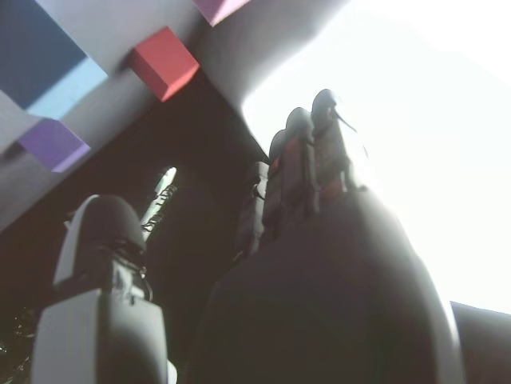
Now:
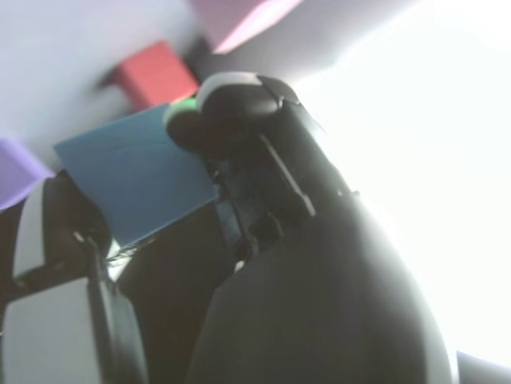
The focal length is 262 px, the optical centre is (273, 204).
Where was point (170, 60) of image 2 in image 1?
[173, 42]
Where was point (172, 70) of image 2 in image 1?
[176, 50]
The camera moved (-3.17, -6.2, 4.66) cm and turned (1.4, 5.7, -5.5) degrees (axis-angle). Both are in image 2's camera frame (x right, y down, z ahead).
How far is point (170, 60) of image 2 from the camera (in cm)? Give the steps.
In image 1: (173, 42)
Lens distortion: small
Corrected for the turn = (173, 42) rotated by (-1.4, -5.7, 5.5) degrees = (160, 34)
Shift in y = 34 - 60 = -26 px
Pixels from centre = 34 - 204 = -170 px
Depth = (focal length × move down - pixels from centre × move ahead) / shift = (262 × (-6.2) - (-170) × 4.66) / (-26) = (-1624.4 - (-792.2)) / (-26) = -832.2 / (-26) = 32.0 cm
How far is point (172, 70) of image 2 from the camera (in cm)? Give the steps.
In image 1: (176, 50)
Lens distortion: small
Corrected for the turn = (176, 50) rotated by (-1.4, -5.7, 5.5) degrees = (162, 43)
Shift in y = 43 - 70 = -27 px
Pixels from centre = 43 - 204 = -161 px
Depth = (focal length × move down - pixels from centre × move ahead) / shift = (262 × (-6.2) - (-161) × 4.66) / (-27) = (-1624.4 - (-750.26)) / (-27) = -874.14 / (-27) = 32.4 cm
